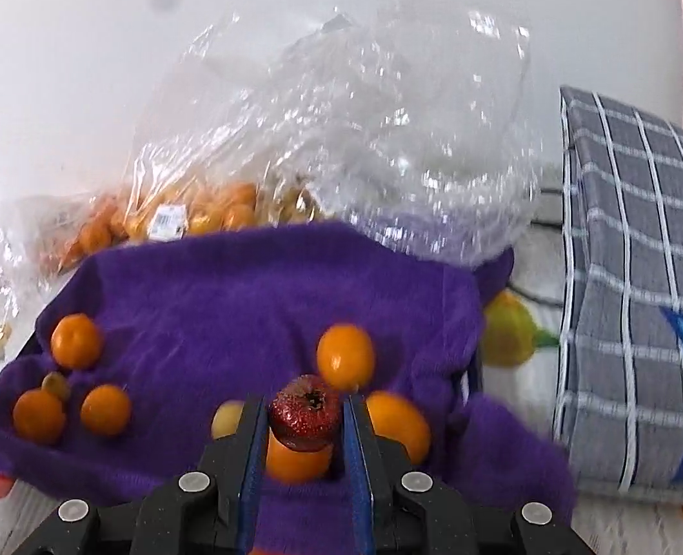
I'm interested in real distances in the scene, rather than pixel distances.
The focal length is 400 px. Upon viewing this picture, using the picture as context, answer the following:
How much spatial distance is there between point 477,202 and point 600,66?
0.987ft

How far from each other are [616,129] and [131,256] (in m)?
0.436

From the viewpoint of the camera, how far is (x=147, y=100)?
1.355ft

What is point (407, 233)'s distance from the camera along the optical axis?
0.847 feet

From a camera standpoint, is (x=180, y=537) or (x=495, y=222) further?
(x=495, y=222)

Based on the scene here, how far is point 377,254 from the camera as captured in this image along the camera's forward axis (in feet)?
0.890

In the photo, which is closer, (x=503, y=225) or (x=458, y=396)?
(x=458, y=396)

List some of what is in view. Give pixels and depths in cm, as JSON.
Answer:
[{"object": "small red fruit", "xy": [306, 412], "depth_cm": 10.9}, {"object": "purple towel", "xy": [246, 311], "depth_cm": 27.8}]

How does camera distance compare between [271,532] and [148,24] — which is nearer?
[271,532]

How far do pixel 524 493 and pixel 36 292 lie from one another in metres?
0.463

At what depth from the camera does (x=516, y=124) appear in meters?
0.230

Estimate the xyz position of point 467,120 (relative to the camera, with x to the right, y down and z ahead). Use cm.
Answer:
(8.7, -10.6, 24.5)

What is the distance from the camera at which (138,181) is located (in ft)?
1.320

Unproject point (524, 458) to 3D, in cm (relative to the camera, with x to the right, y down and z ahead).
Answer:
(7.3, 6.8, 13.1)

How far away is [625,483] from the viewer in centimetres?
12.2

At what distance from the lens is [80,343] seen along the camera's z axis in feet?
0.790

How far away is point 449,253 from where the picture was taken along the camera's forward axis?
0.775 feet

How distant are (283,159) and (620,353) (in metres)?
0.309
